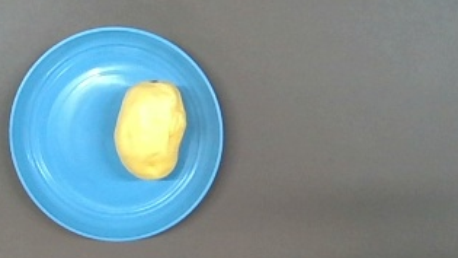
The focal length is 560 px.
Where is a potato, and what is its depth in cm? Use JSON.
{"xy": [149, 130], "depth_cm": 49.1}
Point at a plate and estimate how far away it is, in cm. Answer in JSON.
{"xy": [60, 149], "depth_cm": 53.9}
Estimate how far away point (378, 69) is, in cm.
52.7
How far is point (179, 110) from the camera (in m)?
0.496
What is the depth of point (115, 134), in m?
0.511
